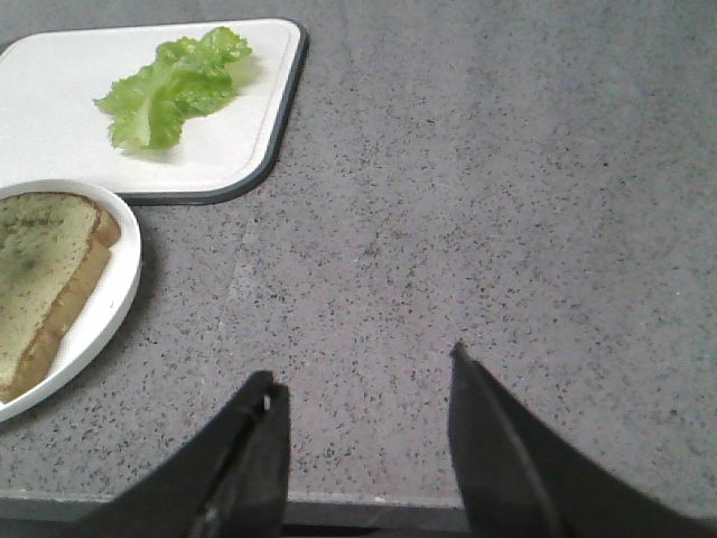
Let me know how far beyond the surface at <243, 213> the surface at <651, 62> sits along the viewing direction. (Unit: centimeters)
5.7
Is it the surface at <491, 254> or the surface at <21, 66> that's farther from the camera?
surface at <21, 66>
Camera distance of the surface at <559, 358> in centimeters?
28.0
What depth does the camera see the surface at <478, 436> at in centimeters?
9.1
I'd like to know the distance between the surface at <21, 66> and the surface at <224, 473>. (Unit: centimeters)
58.4
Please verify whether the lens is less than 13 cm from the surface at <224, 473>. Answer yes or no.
Yes.
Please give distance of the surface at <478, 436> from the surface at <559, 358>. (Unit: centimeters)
20.8
